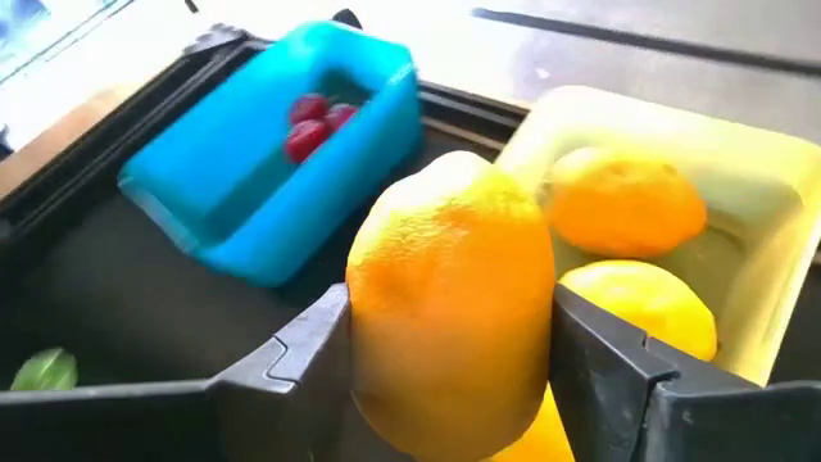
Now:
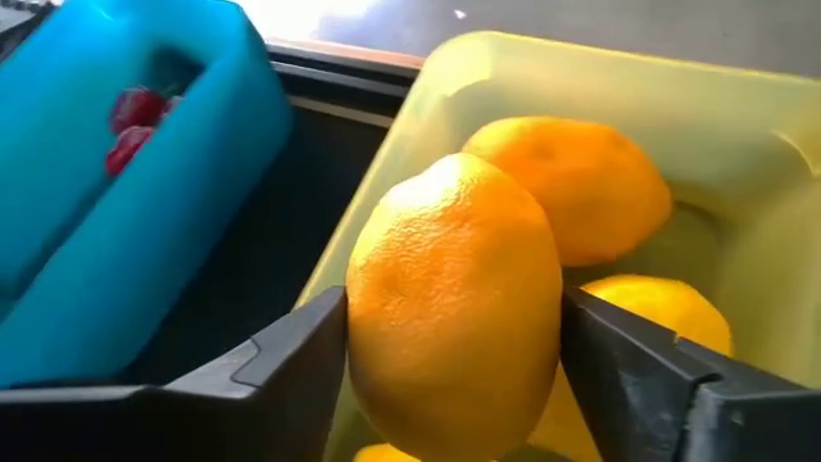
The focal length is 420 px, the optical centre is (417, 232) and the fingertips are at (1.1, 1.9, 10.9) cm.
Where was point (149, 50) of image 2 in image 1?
[325, 70]
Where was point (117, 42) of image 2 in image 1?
[305, 63]
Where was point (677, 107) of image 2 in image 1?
[718, 154]
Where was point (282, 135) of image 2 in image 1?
[412, 144]
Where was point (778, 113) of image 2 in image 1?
[787, 165]
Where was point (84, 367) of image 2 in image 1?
[258, 278]
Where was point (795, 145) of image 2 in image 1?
[797, 190]
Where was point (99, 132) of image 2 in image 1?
[280, 122]
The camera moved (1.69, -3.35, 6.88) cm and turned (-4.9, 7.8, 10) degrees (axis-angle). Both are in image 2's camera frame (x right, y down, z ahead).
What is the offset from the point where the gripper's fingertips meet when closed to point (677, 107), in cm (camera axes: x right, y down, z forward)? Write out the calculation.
Same point in image 1: (718, 154)
Lens distortion: small
Without the rotation = (718, 154) rotated by (4.9, -7.8, -10) degrees = (625, 80)
Parallax in x = 625 − 677 = -52 px
Pixels from centre = 625 − 417 = 208 px
Depth = (focal length × move right − pixels from centre × move ahead) / parallax = (420 × 1.69 − 208 × 6.88) / (-52) = (709.8 − 1431.04) / (-52) = -721.24 / (-52) = 13.9 cm
Right of the camera ≈ 8.8 cm
Down from the camera ≈ -4.2 cm
From the fingertips = (right, down, depth) − fingertips = (8.8, -4.2, 13.9) − (1.1, 1.9, 10.9) = (7.7, -6.1, 3.0) cm
Would the fingertips close on that exact spot? no
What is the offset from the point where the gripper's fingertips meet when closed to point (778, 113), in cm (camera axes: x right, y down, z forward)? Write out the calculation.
Same point in image 1: (787, 165)
Lens distortion: small
Without the rotation = (787, 165) rotated by (4.9, -7.8, -10) degrees = (685, 82)
Parallax in x = 685 − 778 = -93 px
Pixels from centre = 685 − 417 = 268 px
Depth = (focal length × move right − pixels from centre × move ahead) / parallax = (420 × 1.69 − 268 × 6.88) / (-93) = (709.8 − 1843.84) / (-93) = -1134.04 / (-93) = 12.2 cm
Right of the camera = (x − centre x) × depth / focal length = (778 − 417) × 12.2 / 420 = 10.5 cm
Down from the camera = (y − centre y) × depth / focal length = (113 − 232) × 12.2 / 420 = -3.5 cm
From the fingertips = (right, down, depth) − fingertips = (10.5, -3.5, 12.2) − (1.1, 1.9, 10.9) = (9.4, -5.4, 1.3) cm
Would the fingertips close on that exact spot? no
